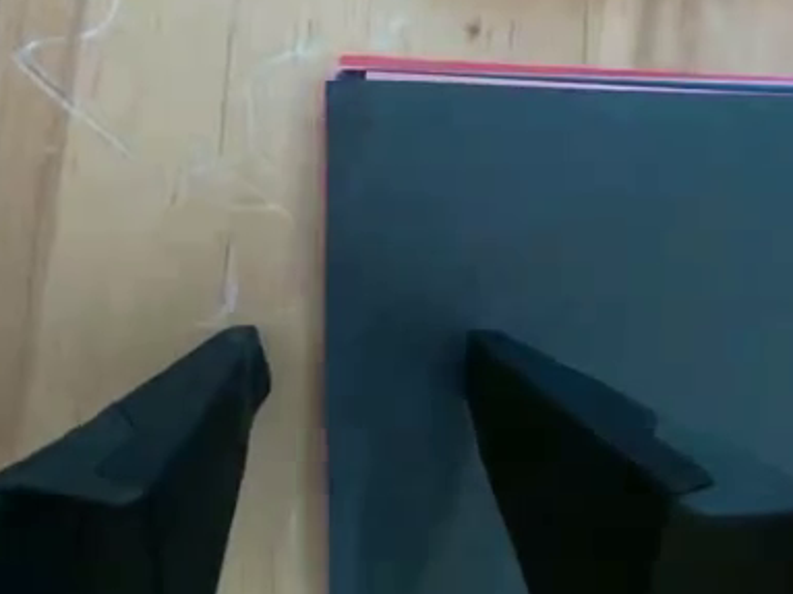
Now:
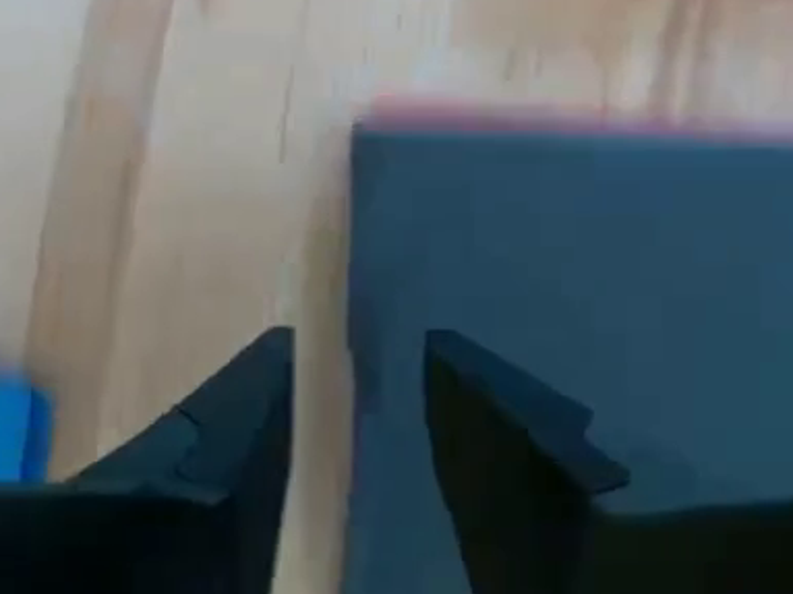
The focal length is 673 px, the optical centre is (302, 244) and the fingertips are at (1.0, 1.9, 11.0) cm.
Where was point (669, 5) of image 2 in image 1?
out of view
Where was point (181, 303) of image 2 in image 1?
[112, 317]
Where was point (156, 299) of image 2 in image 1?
[84, 313]
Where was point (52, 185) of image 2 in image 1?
out of view
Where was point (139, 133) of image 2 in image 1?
[58, 121]
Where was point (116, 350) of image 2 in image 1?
[41, 374]
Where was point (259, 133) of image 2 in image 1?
[199, 113]
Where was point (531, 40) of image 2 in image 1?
out of view
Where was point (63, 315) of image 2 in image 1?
out of view
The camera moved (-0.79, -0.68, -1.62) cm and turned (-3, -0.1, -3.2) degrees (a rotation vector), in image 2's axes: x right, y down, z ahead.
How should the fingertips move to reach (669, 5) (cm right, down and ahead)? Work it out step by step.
In image 1: out of view, so can't triangulate
Estimated depth ≈ 13.0 cm
Right of the camera = (x - centre x) · depth / focal length = (669 - 302) · 13.0 / 673 = 7.1 cm
Down from the camera = (y - centre y) · depth / focal length = (5 - 244) · 13.0 / 673 = -4.6 cm
From the fingertips = (right, down, depth) - fingertips = (7.1, -4.6, 13.0) - (1.0, 1.9, 11.0) = (6.1, -6.5, 2.0) cm
If I closed now, would that point be between the fingertips? no
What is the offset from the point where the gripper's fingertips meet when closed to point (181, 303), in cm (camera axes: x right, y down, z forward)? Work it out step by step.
In image 1: (112, 317)
Lens distortion: small
Corrected for the turn = (112, 317) rotated by (3, 0.1, 3.2) degrees = (111, 271)
Parallax in x = 111 - 181 = -70 px
Pixels from centre = 111 - 302 = -191 px
Depth = (focal length · move right - pixels from centre · move ahead) / parallax = (673 · (-0.79) - (-191) · (-1.62)) / (-70) = (-531.67 - 309.42) / (-70) = -841.09 / (-70) = 12.0 cm
Right of the camera = (x - centre x) · depth / focal length = (181 - 302) · 12.0 / 673 = -2.2 cm
Down from the camera = (y - centre y) · depth / focal length = (303 - 244) · 12.0 / 673 = 1.1 cm
From the fingertips = (right, down, depth) - fingertips = (-2.2, 1.1, 12.0) - (1.0, 1.9, 11.0) = (-3.2, -0.8, 1.0) cm
If I closed now, would that point be between the fingertips? maybe
